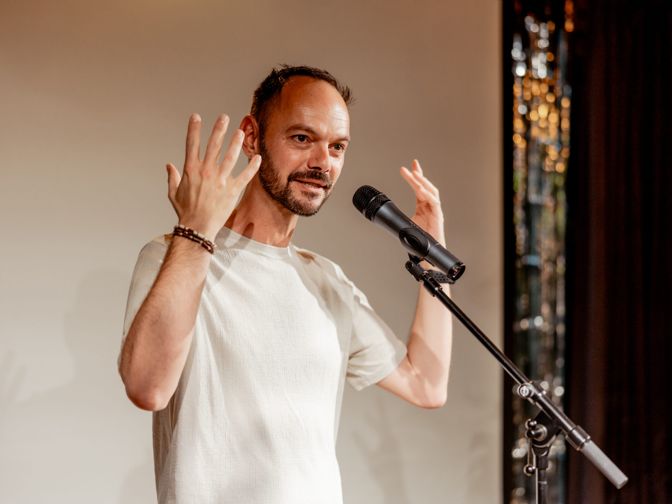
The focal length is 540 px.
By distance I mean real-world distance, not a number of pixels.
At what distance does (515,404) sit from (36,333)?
2045 millimetres

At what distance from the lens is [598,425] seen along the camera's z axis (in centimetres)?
263

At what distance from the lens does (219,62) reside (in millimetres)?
1894

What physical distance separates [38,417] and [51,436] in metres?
0.07

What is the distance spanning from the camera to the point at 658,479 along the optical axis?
2.82 metres

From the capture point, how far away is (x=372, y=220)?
115 cm

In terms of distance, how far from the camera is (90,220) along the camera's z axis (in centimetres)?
171

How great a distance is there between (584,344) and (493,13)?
65.5 inches

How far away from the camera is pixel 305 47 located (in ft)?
6.73

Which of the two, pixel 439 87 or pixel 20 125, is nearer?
pixel 20 125

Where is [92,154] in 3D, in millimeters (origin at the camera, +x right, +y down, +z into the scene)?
(-783, -313, 1716)

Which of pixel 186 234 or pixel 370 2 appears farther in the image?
pixel 370 2

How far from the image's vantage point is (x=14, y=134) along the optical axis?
1626 mm

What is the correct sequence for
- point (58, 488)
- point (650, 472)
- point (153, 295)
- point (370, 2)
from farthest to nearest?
1. point (650, 472)
2. point (370, 2)
3. point (58, 488)
4. point (153, 295)

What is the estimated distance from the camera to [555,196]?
278cm

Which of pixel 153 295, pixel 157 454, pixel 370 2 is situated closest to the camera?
pixel 153 295

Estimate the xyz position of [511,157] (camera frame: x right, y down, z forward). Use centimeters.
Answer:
(83, -44, 254)

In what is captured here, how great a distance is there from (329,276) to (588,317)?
1816mm

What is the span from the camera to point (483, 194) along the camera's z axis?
247cm

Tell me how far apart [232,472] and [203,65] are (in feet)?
4.55

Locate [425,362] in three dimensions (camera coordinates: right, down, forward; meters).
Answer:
(0.24, 0.30, 1.44)

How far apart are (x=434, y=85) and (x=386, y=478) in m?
1.67

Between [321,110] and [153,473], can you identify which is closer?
[321,110]
